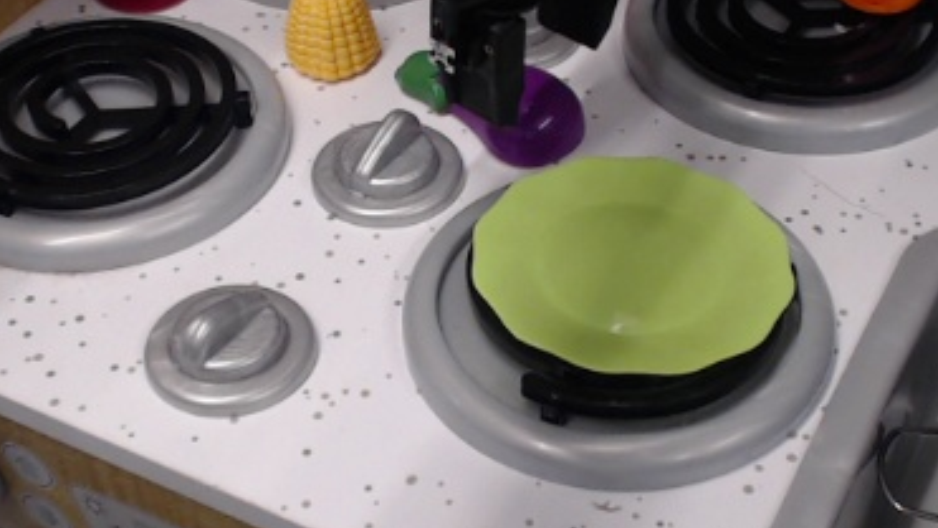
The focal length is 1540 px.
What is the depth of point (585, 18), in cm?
54.2
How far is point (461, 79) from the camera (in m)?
0.513
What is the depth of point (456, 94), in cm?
51.8
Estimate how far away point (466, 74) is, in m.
0.509
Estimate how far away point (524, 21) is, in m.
0.481
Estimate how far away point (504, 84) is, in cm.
49.1
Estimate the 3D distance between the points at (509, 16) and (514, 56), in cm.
1.5
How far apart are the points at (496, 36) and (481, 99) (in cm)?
4.2
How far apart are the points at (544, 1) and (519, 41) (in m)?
0.069
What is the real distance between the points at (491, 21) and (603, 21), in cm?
7.5
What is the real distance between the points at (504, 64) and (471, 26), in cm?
1.6
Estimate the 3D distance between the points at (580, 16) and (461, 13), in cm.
8.5
